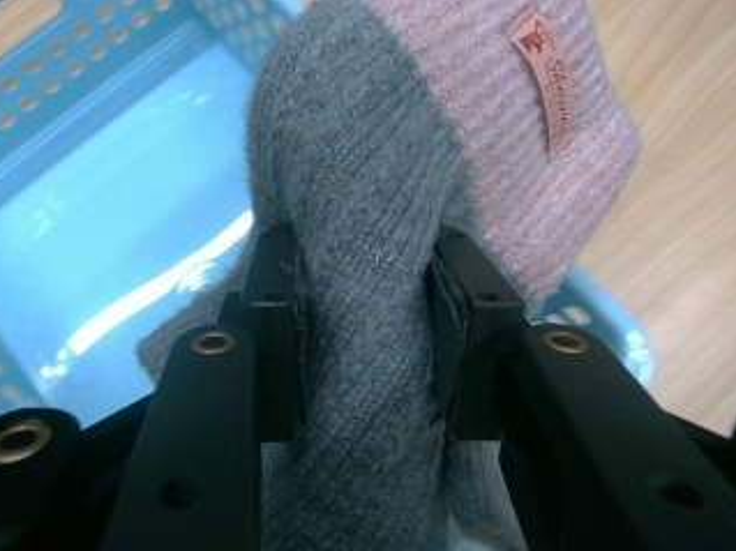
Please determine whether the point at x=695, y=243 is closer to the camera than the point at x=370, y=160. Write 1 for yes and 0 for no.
0

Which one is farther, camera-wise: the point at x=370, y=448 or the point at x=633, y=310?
Between the point at x=370, y=448 and the point at x=633, y=310, the greater distance from the camera belongs to the point at x=633, y=310.

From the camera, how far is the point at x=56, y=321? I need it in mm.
The depth of the point at x=56, y=321 is 244 mm.

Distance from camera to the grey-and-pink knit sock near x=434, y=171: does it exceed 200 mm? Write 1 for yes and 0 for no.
0

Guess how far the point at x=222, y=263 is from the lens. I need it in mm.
From where the picture was taken, the point at x=222, y=263 is about 254 mm away.

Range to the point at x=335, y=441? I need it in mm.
The range from the camera to the point at x=335, y=441 is 91 mm.

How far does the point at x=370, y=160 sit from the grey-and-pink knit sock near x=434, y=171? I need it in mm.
Between the grey-and-pink knit sock near x=434, y=171 and the point at x=370, y=160, the distance is 14 mm.

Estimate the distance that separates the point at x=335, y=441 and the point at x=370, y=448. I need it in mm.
The point at x=335, y=441 and the point at x=370, y=448 are 7 mm apart.

